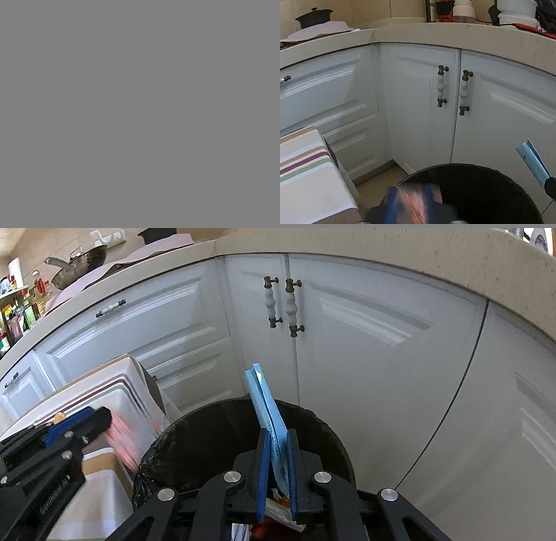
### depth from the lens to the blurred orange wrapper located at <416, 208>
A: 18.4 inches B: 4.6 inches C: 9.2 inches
B

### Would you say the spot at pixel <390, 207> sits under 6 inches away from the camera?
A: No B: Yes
B

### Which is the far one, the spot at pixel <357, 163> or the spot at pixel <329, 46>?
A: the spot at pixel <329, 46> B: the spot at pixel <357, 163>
B

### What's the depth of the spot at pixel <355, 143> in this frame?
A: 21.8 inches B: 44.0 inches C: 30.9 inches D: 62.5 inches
C

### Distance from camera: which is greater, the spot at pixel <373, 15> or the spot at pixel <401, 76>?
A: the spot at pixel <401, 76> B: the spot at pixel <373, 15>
B

